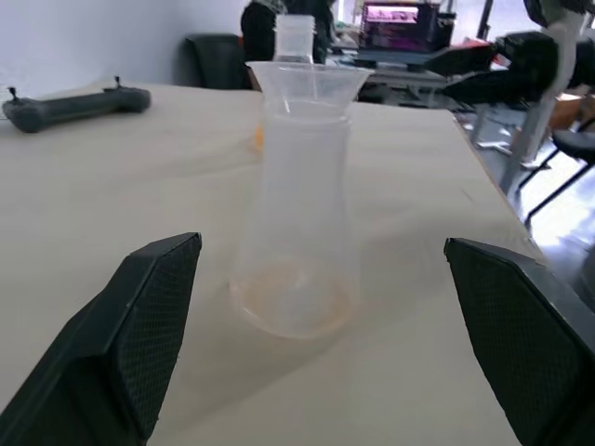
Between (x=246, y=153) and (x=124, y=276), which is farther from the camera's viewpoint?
(x=246, y=153)

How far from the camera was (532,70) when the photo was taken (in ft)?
0.996

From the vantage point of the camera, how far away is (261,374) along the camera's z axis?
18.7 cm

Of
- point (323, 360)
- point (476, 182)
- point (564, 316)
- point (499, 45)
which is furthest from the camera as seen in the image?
point (476, 182)

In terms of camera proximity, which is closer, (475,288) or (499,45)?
(475,288)

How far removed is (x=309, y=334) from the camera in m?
0.212

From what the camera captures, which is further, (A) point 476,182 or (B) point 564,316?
(A) point 476,182

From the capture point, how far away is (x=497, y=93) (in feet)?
1.034

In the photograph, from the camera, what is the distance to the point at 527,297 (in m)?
0.068

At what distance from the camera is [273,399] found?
0.575 feet

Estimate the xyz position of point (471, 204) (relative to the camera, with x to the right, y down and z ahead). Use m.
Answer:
(0.188, -0.023, 0.386)

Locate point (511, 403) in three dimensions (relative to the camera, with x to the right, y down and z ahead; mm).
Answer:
(43, 35, 72)

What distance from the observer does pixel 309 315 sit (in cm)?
22.6

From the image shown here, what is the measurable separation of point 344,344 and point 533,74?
28.0 cm

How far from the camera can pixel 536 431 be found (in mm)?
65

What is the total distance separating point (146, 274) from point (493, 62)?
37.2 cm

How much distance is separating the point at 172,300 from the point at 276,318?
149mm

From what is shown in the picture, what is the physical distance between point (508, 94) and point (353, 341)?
0.259 metres

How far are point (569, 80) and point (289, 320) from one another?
310 mm

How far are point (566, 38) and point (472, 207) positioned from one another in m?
0.165

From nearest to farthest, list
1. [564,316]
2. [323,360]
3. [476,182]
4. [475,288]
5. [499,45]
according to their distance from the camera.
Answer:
[564,316]
[475,288]
[323,360]
[499,45]
[476,182]

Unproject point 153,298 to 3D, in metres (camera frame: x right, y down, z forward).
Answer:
(-0.027, 0.014, 0.069)

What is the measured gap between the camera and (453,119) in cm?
71.1
